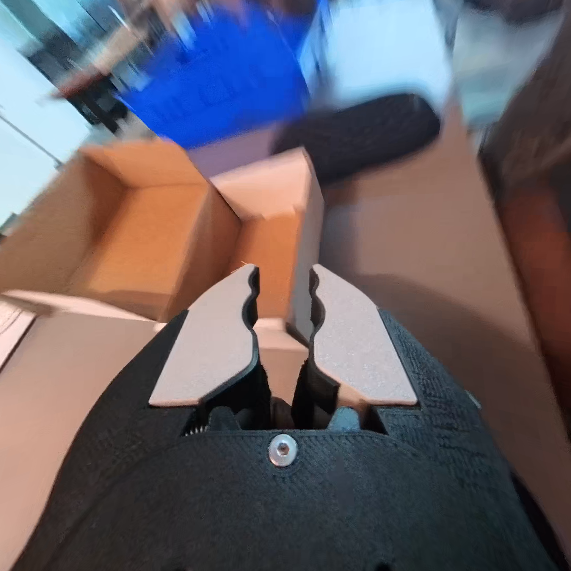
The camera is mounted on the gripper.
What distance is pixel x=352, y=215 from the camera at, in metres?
Approximately 0.234 metres.

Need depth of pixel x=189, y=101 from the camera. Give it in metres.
It's 0.354 metres away.

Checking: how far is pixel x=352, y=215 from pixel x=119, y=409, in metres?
Straight line: 0.227 metres.

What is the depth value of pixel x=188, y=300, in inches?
I'd estimate 8.1 inches.

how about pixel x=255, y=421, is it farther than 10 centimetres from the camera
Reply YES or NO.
YES

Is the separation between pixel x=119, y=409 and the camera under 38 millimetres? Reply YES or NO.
NO

